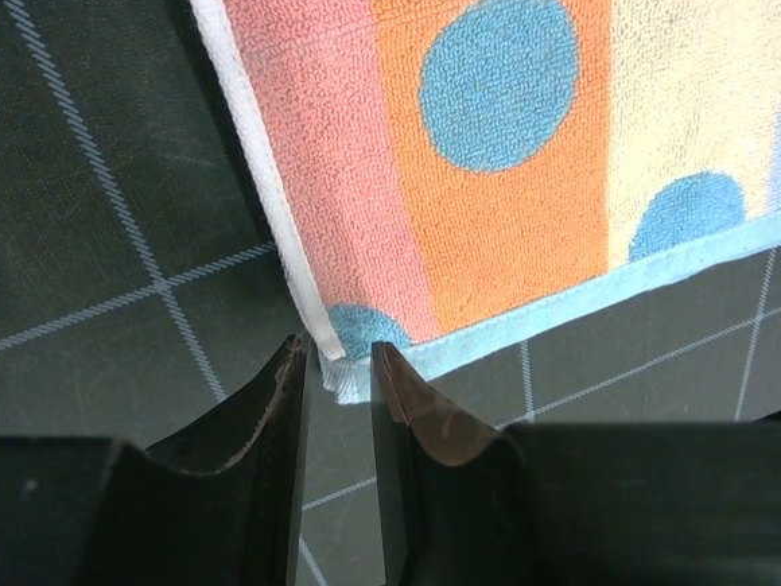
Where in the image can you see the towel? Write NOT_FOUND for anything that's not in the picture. x=485, y=165
